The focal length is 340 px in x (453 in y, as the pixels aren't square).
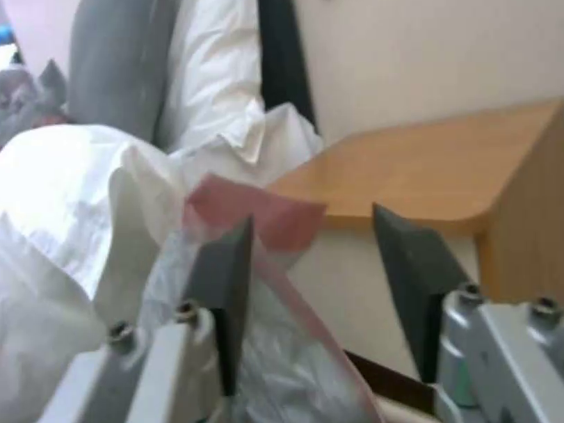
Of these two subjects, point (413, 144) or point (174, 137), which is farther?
point (174, 137)

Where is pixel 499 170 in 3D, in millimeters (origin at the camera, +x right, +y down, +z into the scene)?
(219, -31, 334)

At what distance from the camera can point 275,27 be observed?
768 mm

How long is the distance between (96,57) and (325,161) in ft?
1.635

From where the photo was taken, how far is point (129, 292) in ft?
1.539

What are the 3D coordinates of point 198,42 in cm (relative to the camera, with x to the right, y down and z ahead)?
(-17.3, -26.3, 70.3)

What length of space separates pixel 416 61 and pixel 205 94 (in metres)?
0.413

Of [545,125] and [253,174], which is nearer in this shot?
[545,125]

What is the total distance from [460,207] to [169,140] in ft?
1.975

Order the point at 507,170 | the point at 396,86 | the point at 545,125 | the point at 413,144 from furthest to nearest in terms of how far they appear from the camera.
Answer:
1. the point at 396,86
2. the point at 413,144
3. the point at 545,125
4. the point at 507,170

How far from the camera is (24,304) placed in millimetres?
415

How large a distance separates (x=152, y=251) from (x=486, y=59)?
544mm

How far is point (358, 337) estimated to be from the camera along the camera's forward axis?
17.44 inches

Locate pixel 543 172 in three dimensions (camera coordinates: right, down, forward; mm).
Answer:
(306, -34, 387)

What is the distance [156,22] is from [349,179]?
0.476m

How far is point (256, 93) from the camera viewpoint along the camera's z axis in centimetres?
72.7

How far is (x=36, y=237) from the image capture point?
0.377 m

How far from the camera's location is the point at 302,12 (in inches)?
29.96

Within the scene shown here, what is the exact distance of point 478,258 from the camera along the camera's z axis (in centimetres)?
29.3

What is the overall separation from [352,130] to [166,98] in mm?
411

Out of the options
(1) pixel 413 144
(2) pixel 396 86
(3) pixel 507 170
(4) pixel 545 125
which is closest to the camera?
(3) pixel 507 170

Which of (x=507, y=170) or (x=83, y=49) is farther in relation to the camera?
(x=83, y=49)

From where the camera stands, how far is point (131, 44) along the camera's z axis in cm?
67.7
